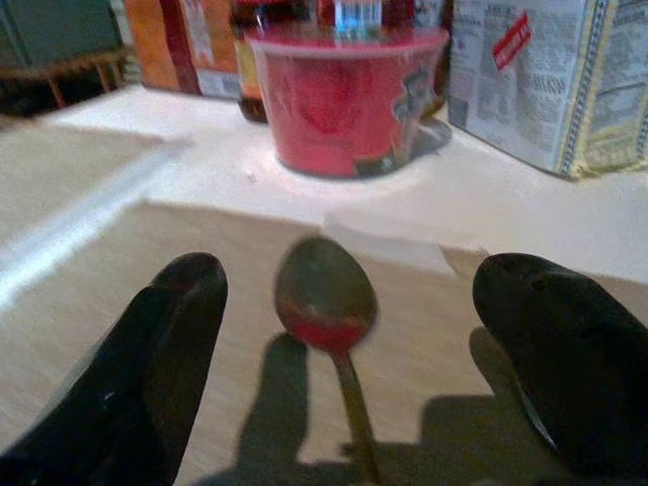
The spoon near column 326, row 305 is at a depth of 166 millimeters.
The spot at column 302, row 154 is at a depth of 270 millimeters.
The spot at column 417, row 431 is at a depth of 126 millimeters.
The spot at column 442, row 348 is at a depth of 151 millimeters.
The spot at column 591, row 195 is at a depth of 250 millimeters.
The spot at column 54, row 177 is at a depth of 281 millimeters.
